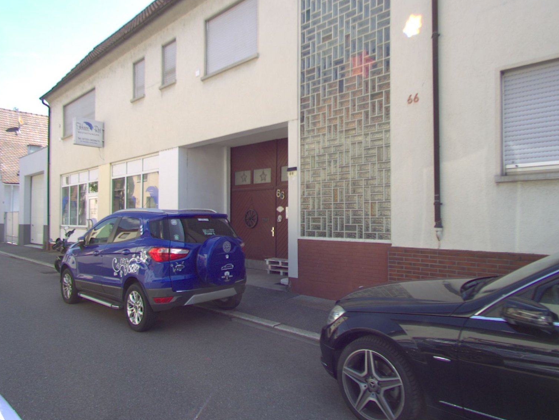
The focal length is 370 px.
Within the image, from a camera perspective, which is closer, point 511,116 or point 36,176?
point 511,116

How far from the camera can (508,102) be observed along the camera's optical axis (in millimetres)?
4806

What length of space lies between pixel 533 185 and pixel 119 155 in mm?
11601

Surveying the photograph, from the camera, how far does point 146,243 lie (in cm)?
491

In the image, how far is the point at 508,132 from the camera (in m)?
4.81

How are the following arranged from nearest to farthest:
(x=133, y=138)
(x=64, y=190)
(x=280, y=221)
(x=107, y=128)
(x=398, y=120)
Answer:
(x=398, y=120), (x=280, y=221), (x=133, y=138), (x=107, y=128), (x=64, y=190)

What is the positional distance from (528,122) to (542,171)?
0.66 m

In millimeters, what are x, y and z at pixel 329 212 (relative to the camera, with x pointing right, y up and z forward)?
(892, -51, 6668)

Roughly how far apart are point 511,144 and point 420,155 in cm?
115

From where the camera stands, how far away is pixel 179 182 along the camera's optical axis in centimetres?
996

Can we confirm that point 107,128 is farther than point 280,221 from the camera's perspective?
Yes

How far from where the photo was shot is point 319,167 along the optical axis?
6.84 m

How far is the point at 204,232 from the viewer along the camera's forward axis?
5.75 meters

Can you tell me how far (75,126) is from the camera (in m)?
15.3

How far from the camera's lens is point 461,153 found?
5.10 m

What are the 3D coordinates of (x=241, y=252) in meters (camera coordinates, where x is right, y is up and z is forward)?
(-0.54, -0.57, 5.16)

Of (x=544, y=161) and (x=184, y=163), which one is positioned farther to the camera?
(x=184, y=163)

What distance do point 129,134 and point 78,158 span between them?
4.41 meters

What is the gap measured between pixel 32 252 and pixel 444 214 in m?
17.5

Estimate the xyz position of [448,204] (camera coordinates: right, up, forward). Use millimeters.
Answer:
(2392, 68, 5226)

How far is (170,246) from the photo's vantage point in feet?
15.6

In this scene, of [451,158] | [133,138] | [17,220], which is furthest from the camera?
[17,220]

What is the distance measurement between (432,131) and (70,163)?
14927mm
